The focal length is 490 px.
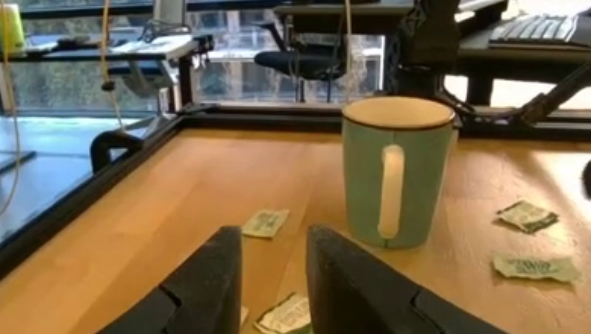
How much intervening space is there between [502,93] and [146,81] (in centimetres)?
178.0

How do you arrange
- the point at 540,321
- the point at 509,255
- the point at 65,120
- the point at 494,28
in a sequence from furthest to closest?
the point at 65,120, the point at 494,28, the point at 509,255, the point at 540,321

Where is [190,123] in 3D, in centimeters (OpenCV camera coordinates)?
(-18.0, -7.3, 81.4)

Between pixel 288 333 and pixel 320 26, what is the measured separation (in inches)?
41.31

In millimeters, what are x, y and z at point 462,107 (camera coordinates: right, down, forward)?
(245, -89, 768)

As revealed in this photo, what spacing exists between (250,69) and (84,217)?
2.715m

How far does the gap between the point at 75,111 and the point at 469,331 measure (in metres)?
3.746

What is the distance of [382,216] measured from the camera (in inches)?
16.94

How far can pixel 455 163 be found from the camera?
65.5cm

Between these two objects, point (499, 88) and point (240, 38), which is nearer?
point (499, 88)

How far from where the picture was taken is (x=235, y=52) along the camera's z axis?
312.1 cm

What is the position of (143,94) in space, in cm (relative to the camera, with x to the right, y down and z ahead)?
(-77.8, -36.7, 241.6)

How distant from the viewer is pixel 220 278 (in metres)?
0.077

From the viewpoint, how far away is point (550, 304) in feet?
1.269

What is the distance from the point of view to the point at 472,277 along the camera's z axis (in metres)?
0.418

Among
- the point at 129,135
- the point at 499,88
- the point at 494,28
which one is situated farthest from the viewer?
the point at 494,28

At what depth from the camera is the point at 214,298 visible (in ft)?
0.231

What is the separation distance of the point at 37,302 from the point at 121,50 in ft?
6.521

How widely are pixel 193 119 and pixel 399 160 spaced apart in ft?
1.606

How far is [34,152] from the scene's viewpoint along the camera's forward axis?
10.086ft

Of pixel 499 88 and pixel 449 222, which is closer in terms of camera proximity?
pixel 449 222

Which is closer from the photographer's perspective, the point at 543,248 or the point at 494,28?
the point at 543,248

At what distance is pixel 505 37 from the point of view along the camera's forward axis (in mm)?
1012
